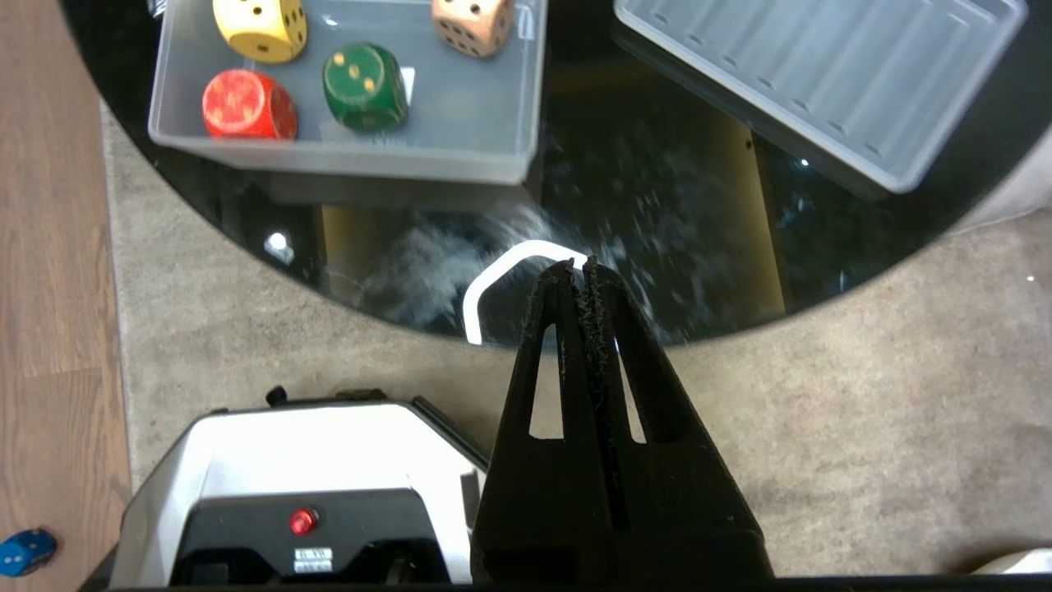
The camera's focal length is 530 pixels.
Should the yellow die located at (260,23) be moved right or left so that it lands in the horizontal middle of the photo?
Right.
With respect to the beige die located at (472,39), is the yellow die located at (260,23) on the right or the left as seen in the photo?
Left.
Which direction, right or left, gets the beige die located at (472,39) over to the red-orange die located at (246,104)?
Left.
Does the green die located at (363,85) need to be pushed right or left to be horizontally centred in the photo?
Right.
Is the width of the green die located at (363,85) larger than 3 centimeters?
Yep.
